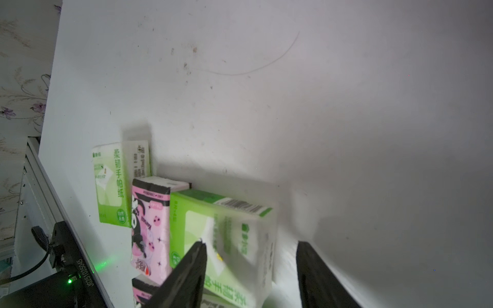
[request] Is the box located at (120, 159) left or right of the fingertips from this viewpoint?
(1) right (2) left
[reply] 2
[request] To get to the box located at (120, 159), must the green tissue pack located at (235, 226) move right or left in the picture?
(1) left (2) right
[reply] 1
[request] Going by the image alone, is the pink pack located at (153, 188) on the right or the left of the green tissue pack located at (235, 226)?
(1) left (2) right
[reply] 1
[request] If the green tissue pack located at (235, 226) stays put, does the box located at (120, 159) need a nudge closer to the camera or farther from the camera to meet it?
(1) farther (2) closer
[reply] 2
